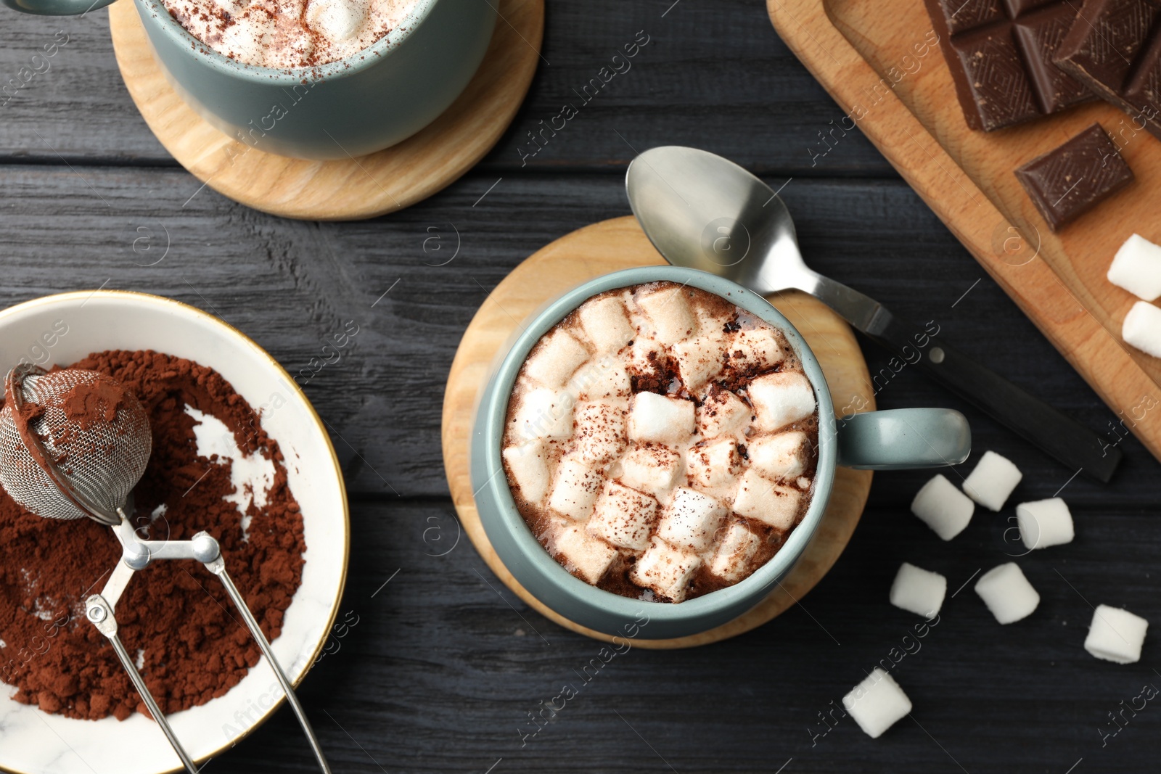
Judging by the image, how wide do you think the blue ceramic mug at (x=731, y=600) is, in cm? 9.2 centimetres
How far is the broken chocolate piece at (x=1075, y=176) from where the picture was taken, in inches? 15.3 inches
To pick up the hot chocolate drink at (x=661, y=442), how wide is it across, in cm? 8.2 centimetres
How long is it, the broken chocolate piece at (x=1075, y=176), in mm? 30 millimetres
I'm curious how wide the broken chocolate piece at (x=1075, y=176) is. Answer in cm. 2.1 centimetres
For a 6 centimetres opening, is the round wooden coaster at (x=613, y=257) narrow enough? No
